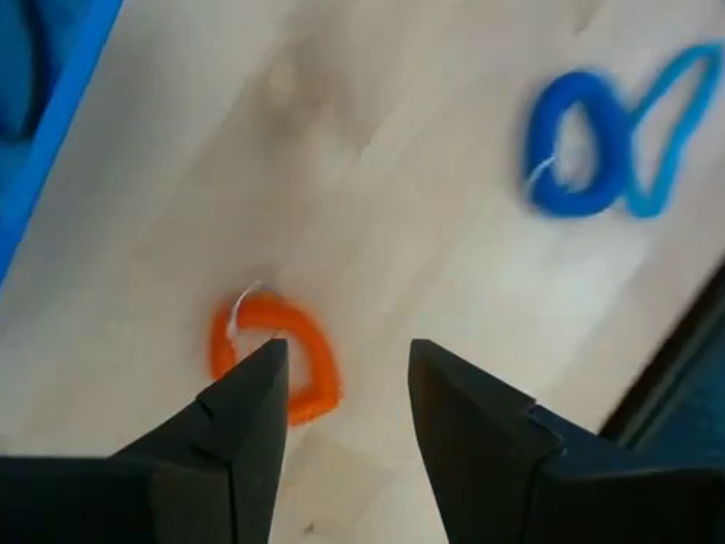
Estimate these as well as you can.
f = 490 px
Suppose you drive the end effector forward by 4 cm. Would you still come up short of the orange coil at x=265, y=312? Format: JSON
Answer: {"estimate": true}
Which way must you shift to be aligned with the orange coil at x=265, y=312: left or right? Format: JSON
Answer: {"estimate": "left"}
